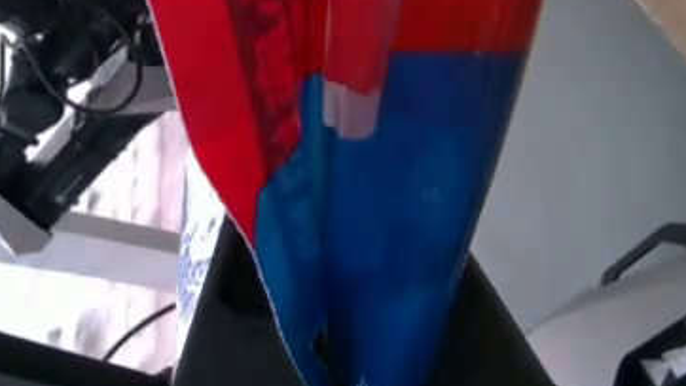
Range to the spot at (82, 87)?

Approximately 59.1 cm

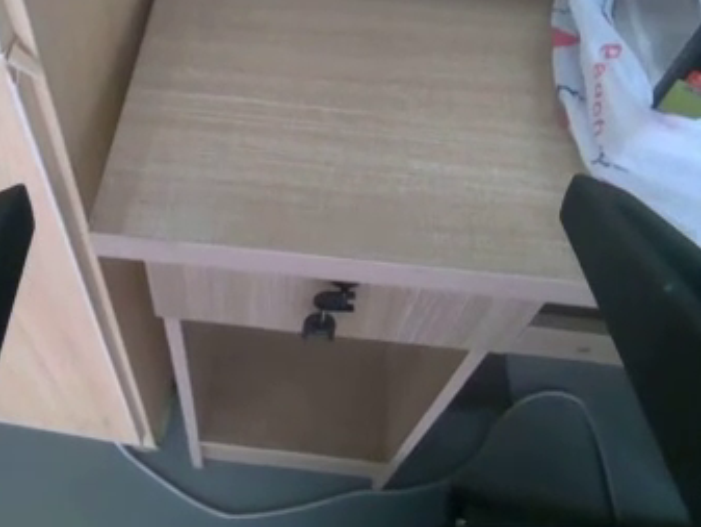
Range to the spot at (281, 463)?

Approximately 104.2 cm

